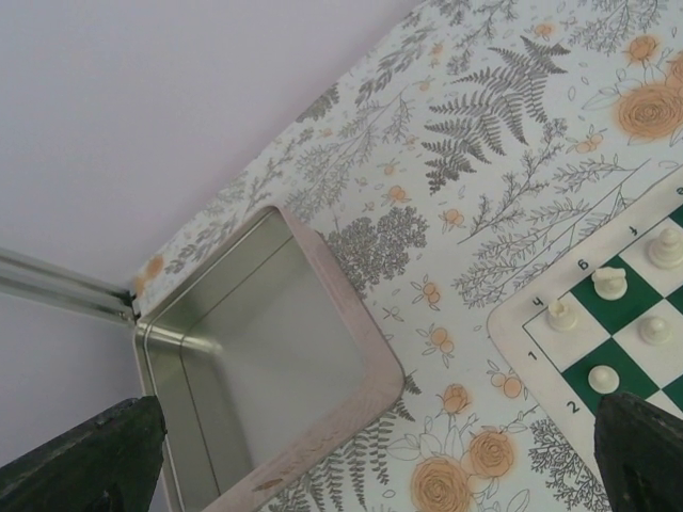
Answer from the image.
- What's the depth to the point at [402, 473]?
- Somewhere near 30.5 centimetres.
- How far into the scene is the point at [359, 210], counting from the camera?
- Estimated at 40.7 centimetres.
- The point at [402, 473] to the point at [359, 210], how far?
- That's roughly 21.2 centimetres.
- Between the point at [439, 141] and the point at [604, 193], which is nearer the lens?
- The point at [604, 193], it seems.
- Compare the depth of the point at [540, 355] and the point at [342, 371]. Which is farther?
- I think the point at [342, 371].
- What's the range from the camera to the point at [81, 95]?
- Roughly 40.8 centimetres from the viewpoint.
